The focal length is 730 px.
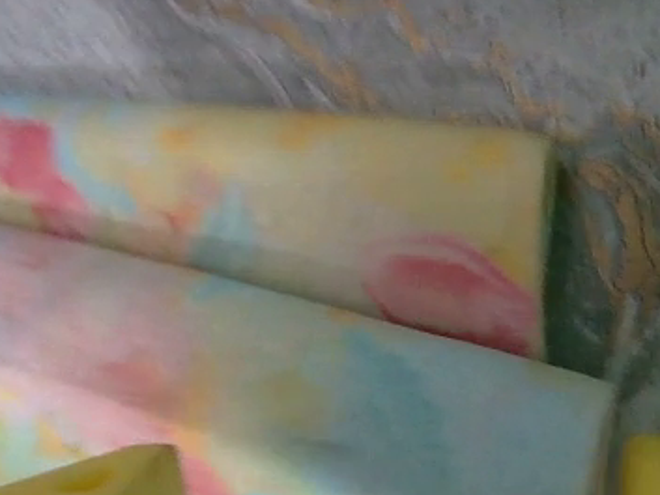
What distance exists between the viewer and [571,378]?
10.4 centimetres

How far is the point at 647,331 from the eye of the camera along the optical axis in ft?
0.365

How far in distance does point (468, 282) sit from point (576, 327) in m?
0.022

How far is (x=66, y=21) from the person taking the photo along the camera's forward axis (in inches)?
6.20

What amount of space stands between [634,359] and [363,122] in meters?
0.058

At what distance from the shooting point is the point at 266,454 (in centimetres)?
11.3

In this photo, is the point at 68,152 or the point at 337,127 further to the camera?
the point at 68,152

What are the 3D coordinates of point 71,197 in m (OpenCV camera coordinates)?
(-0.049, -0.010, 0.143)

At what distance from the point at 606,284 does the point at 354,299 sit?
0.040m

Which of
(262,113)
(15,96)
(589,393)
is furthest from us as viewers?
(15,96)

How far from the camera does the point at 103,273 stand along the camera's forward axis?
0.449ft

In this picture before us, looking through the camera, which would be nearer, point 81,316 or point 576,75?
point 576,75

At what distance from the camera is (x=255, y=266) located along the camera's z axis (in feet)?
0.415

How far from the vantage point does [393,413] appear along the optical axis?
0.352ft

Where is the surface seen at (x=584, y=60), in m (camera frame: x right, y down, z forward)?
(0.040, -0.030, 0.111)

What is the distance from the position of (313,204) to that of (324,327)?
0.78 inches

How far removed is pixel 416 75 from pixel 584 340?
53 mm

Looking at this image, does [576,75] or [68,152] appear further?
[68,152]

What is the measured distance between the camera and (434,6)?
121 mm

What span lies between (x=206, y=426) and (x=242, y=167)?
1.67 inches

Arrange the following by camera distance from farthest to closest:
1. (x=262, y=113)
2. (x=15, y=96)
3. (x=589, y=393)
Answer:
(x=15, y=96) > (x=262, y=113) > (x=589, y=393)

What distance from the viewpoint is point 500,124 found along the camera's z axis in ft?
0.388

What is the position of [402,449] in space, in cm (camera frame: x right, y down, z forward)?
(1.1, 2.9, 10.6)
